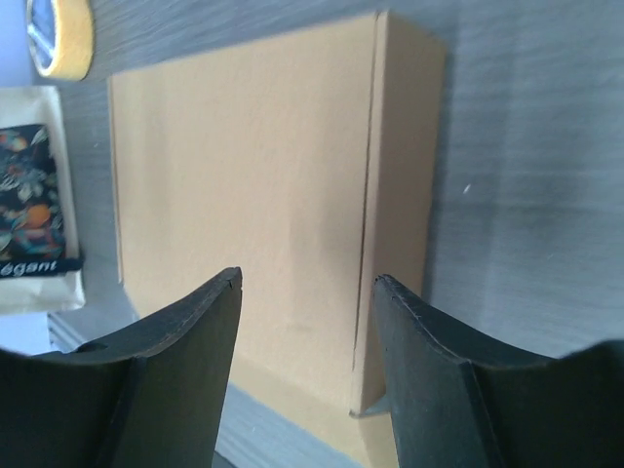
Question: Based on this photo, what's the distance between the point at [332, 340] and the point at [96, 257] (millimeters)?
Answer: Estimated: 483 mm.

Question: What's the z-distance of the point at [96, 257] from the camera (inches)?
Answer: 21.5 in or so.

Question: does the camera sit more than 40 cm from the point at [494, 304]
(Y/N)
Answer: N

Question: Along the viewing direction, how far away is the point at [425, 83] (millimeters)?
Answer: The depth is 179 mm.

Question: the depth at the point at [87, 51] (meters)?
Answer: 0.452 m or so.

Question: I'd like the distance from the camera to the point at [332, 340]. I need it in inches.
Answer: The depth is 7.4 in.

